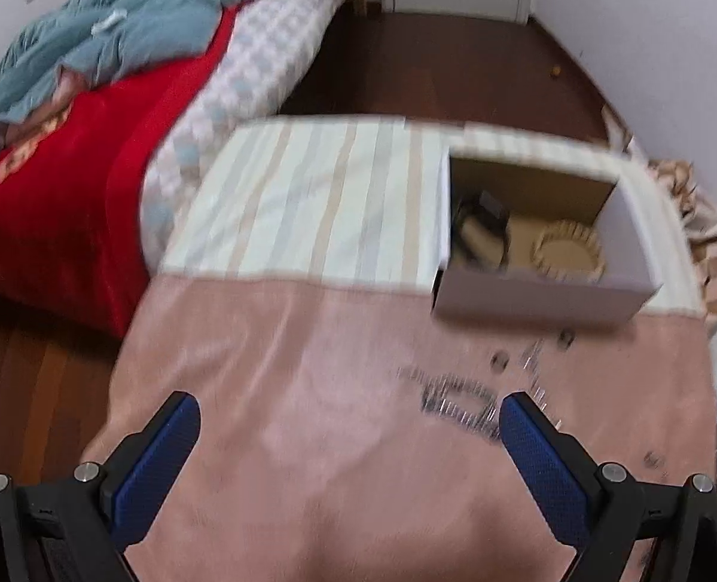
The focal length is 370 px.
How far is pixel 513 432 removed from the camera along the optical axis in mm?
99

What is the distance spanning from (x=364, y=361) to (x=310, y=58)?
2.101 feet

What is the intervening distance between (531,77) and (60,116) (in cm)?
171.7

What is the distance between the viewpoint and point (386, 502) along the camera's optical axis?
0.221 metres

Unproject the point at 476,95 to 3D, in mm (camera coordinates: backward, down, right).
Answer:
(-1215, -750, 460)

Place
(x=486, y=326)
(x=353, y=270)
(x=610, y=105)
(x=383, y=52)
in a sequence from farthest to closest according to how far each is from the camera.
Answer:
(x=383, y=52), (x=610, y=105), (x=353, y=270), (x=486, y=326)

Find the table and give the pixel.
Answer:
(320, 480)

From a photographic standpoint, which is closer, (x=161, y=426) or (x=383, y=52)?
(x=161, y=426)

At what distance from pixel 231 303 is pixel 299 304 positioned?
0.201 ft

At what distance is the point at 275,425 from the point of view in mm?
252

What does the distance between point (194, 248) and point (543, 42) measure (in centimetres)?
221.0

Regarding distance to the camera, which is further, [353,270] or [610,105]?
[610,105]

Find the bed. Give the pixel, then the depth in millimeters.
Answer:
(63, 191), 350 millimeters

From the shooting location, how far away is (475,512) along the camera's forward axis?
0.213m

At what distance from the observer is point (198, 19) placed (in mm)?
503

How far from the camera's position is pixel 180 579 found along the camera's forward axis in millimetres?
187

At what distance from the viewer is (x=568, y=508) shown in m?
0.063

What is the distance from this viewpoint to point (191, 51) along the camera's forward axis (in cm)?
49.0

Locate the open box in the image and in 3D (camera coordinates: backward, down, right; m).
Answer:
(543, 294), at (-0.241, 0.003, 0.133)

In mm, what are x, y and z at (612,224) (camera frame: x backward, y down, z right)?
(-283, -62, 242)
